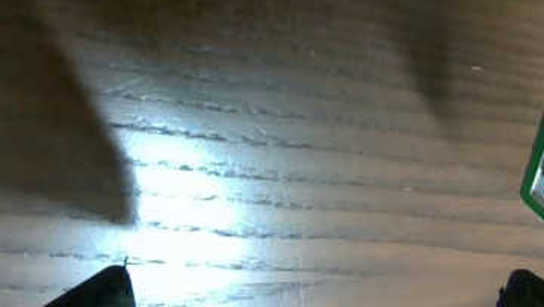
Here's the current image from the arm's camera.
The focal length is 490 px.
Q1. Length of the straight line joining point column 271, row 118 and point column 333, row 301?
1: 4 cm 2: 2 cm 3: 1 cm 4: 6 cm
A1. 4

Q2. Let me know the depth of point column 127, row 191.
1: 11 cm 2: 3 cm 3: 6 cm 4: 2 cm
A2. 1

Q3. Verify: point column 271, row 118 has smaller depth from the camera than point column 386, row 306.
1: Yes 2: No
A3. 1

